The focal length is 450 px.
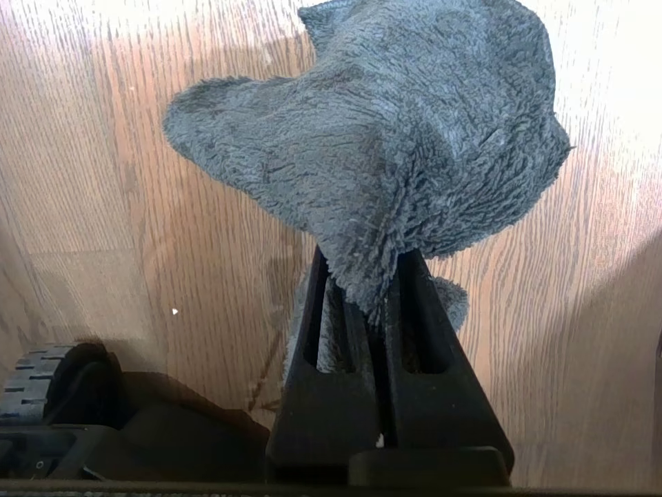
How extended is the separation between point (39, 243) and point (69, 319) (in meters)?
0.103

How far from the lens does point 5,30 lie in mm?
428

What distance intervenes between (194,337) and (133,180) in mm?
202

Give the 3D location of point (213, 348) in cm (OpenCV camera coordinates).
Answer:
(-14.8, 12.6, 55.8)

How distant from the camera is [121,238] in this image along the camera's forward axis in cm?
50.8

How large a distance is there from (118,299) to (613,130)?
586mm

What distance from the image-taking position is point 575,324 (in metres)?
0.542

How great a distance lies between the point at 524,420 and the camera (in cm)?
59.7

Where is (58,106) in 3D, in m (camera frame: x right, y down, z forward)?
(-0.280, -0.146, 0.455)

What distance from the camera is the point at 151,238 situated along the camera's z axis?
19.94 inches

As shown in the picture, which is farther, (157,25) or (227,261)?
(227,261)

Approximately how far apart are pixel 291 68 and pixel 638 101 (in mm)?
353

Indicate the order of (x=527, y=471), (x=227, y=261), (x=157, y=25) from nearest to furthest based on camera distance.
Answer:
(x=157, y=25) → (x=227, y=261) → (x=527, y=471)

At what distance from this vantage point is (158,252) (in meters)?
0.512

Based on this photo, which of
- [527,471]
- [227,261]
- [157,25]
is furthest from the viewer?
[527,471]

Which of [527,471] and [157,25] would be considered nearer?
[157,25]

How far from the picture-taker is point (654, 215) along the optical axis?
0.493 meters

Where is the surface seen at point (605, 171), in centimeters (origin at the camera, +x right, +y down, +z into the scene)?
(29.5, -8.2, 47.6)

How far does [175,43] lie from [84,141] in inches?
5.68

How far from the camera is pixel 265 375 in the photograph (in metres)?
0.570

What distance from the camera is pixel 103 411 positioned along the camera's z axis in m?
0.532

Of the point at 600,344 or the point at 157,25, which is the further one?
the point at 600,344

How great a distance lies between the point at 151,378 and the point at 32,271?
0.194 meters
